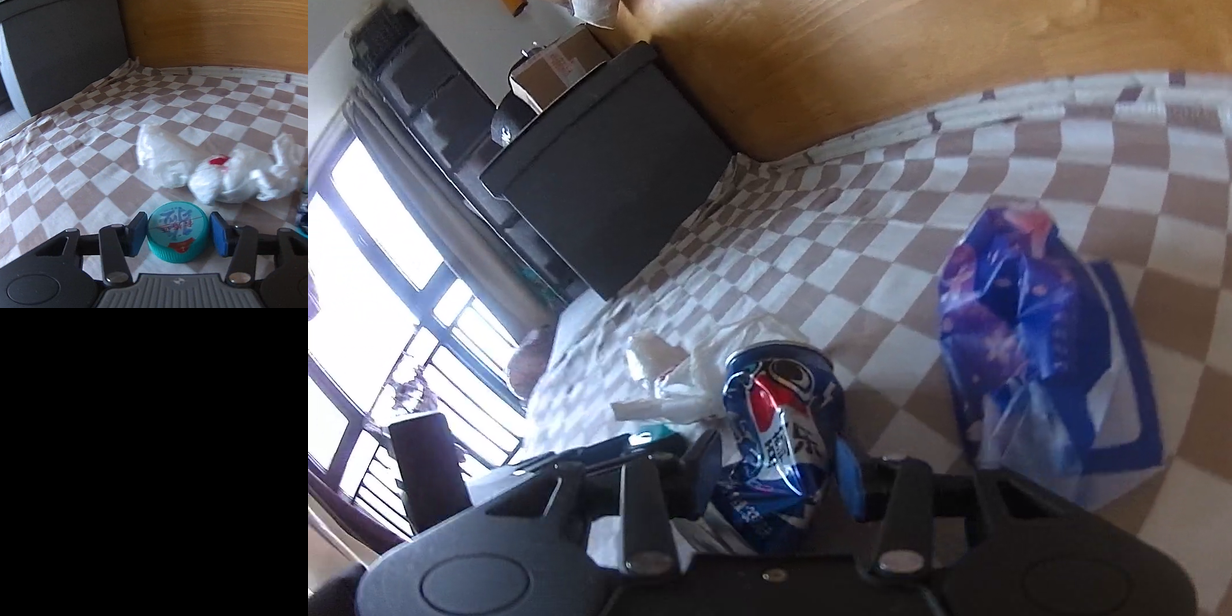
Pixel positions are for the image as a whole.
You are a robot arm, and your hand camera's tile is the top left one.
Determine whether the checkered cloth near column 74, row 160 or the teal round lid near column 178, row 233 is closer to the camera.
teal round lid
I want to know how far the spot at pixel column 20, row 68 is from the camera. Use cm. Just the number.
40.3
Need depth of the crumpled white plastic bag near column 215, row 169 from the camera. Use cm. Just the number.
15.0
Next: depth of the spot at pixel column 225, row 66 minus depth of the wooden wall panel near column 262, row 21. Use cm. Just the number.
11.9
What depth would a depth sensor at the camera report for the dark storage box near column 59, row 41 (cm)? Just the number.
44.7
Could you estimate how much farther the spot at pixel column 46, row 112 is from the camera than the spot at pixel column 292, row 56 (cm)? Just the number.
17.1
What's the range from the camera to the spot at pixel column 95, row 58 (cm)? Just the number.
53.7
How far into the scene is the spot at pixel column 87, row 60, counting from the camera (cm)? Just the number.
52.2
